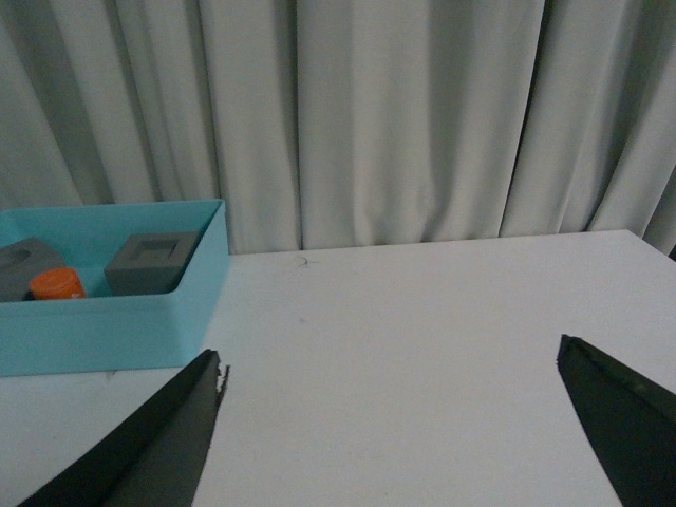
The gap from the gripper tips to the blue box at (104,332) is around 41.3 centimetres.
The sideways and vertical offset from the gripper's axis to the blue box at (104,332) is 24.9 centimetres left and 20.9 centimetres down.
